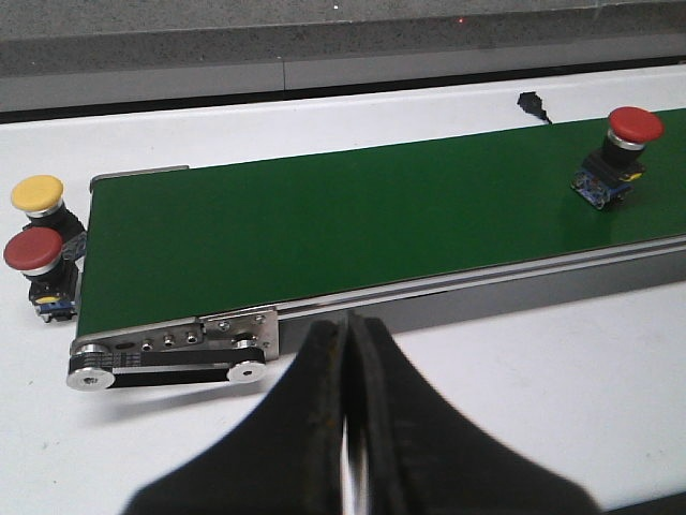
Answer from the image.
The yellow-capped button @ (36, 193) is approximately 3.7 cm in width.
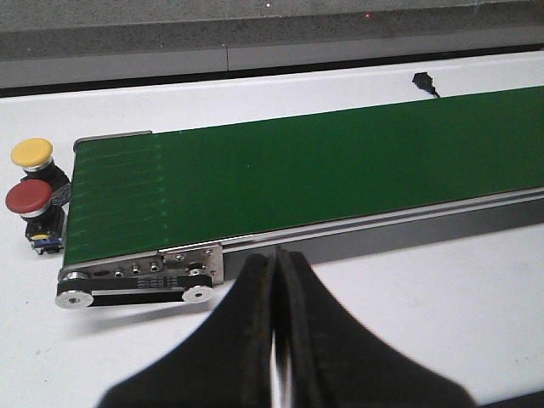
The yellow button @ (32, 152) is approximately 3.7 cm in width.
